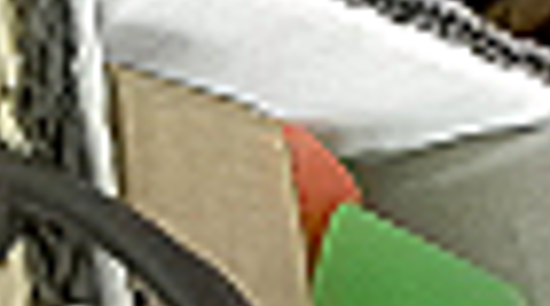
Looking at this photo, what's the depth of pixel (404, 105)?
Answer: Depth: 427 millimeters.
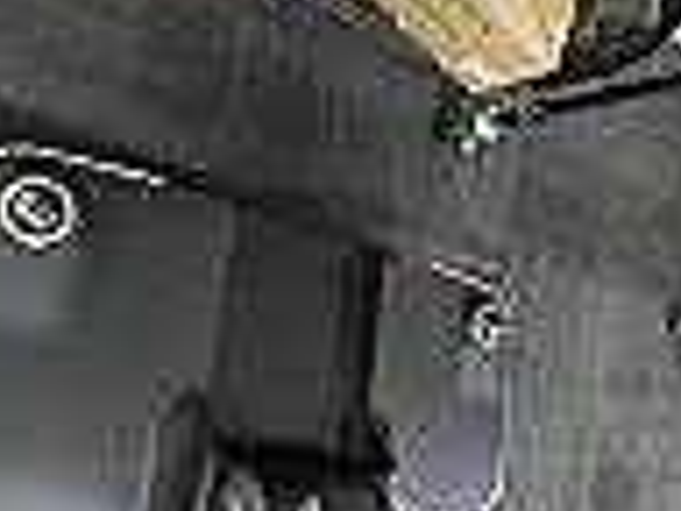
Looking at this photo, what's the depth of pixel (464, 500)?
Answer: Depth: 769 millimeters.
